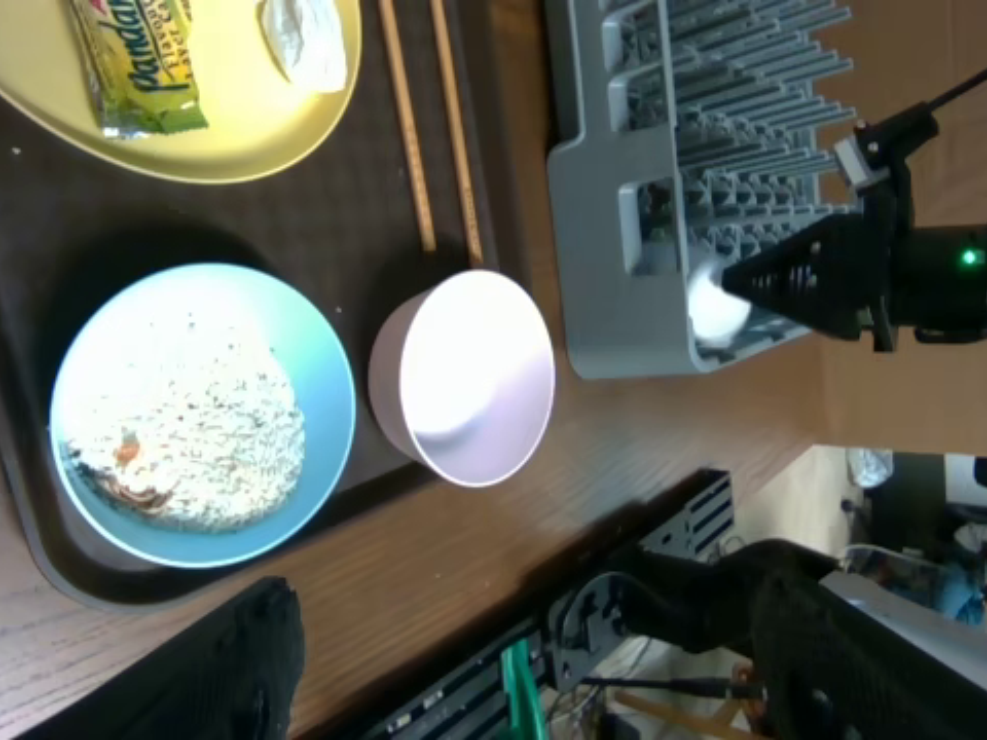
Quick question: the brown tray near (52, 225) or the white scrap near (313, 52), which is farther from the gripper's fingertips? The white scrap.
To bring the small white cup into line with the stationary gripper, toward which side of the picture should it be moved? Right.
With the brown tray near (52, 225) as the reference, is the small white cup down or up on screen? Down.
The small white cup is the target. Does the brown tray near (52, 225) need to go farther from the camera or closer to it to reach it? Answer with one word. Farther.
